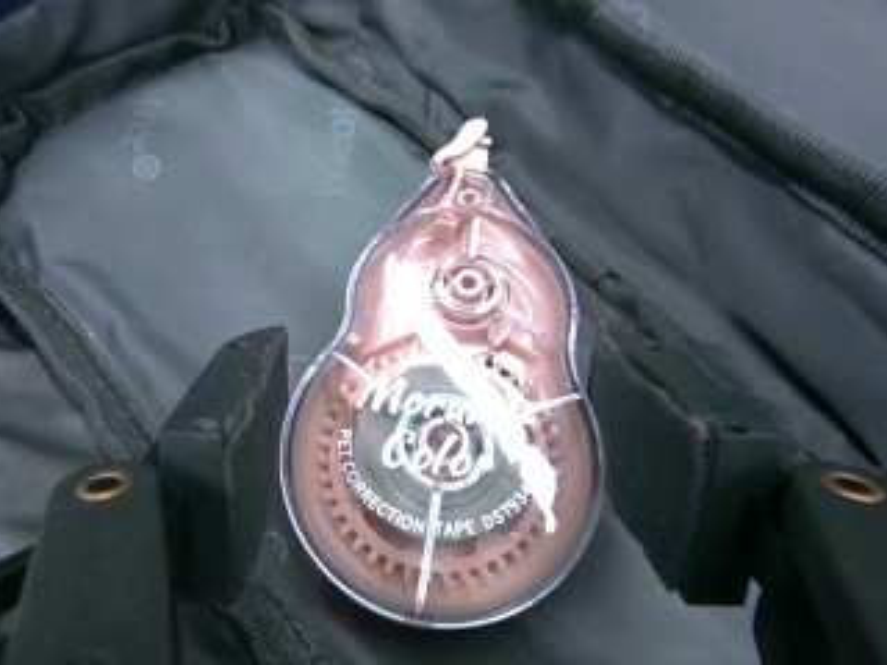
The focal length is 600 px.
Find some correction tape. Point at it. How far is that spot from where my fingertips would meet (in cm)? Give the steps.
Where the fingertips would meet: at (434, 367), depth ≈ 11.2 cm
Correction tape: at (442, 472), depth ≈ 7.5 cm
Ahead = object depth − fingertip depth = 7.5 − 11.2 = -3.7 cm
Right of the fingertips ≈ -0.2 cm
Down from the fingertips ≈ 1.1 cm
Total distance = √(ahead² + right² + down²) = √((-3.7)² + (-0.2)² + 1.1²) = 3.9 cm
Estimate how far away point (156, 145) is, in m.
0.148
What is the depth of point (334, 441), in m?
0.080
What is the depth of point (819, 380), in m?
0.111
